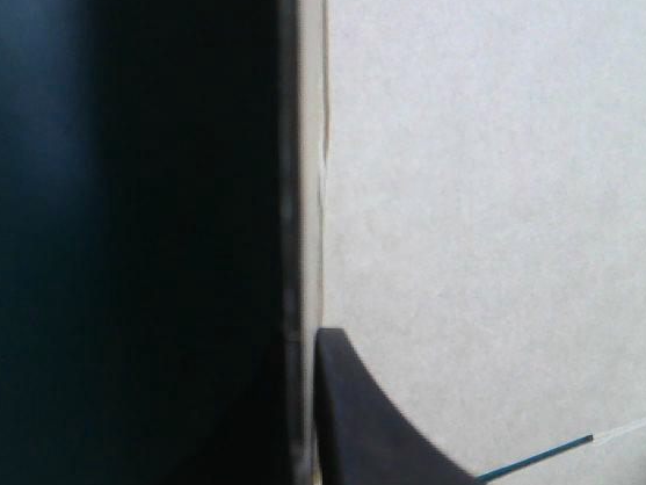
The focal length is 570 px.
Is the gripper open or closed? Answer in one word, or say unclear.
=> Unclear
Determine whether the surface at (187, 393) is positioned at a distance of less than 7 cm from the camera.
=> no
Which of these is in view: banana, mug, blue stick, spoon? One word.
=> Stick
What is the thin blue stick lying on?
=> The thin blue stick is lying on a pale, whitish surface.
